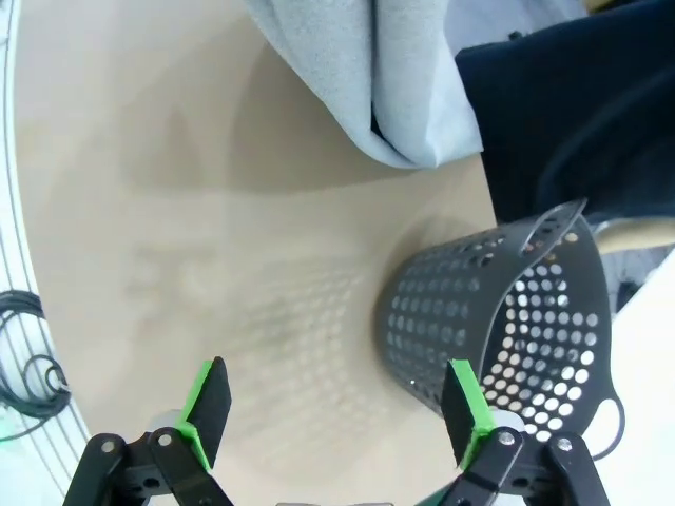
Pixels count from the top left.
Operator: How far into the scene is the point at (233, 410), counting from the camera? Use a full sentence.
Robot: The range from the camera to the point at (233, 410) is 38 cm.
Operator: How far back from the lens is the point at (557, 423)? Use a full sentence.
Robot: In camera coordinates, the point at (557, 423) has a depth of 37 cm.
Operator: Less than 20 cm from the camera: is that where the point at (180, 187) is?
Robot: no
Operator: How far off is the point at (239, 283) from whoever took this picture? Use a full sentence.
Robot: The point at (239, 283) is at a depth of 39 cm.
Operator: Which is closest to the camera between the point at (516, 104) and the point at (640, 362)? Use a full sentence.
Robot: Of the point at (516, 104) and the point at (640, 362), the one in front from the camera's view is the point at (516, 104).
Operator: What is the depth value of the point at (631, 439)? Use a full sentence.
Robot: The camera sees the point at (631, 439) at a depth of 87 cm.
